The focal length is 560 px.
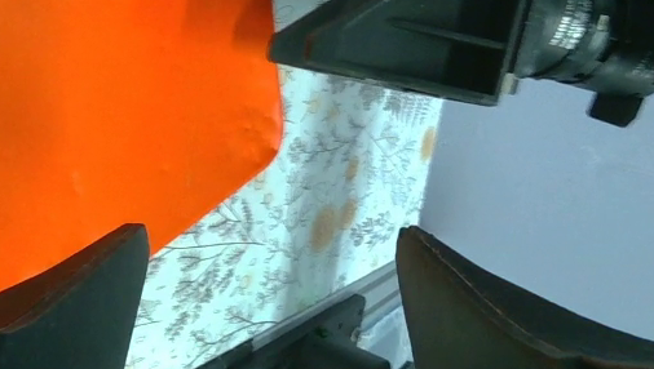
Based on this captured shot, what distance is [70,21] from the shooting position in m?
0.188

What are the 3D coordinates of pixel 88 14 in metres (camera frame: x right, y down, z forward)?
(-0.087, -0.062, 0.194)

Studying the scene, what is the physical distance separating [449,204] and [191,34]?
0.513 metres

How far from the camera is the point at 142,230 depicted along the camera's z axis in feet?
0.473

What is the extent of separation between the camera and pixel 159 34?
0.227m

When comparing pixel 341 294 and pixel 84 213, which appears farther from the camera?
pixel 341 294

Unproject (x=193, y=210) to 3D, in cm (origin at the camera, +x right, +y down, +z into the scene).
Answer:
(-6.8, 1.3, 27.6)

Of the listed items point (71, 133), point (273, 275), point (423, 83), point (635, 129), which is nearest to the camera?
point (71, 133)

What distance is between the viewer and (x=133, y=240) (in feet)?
0.434

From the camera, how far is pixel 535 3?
229 millimetres

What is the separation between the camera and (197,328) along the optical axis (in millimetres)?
316

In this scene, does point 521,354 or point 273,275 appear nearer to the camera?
point 521,354

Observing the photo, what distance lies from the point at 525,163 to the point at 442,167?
3.76 inches

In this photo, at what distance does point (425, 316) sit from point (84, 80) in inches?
5.99

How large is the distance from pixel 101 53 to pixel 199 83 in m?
0.059

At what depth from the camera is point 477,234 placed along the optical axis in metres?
0.690

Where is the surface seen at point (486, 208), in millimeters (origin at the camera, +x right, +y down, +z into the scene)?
(188, 28, 682)

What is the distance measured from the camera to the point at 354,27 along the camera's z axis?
0.220 m

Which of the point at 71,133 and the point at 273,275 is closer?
the point at 71,133

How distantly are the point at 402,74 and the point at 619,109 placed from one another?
5.76 inches

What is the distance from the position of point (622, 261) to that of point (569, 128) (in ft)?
0.501

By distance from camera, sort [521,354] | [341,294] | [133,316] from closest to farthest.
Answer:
1. [521,354]
2. [133,316]
3. [341,294]

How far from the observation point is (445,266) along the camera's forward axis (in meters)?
0.114
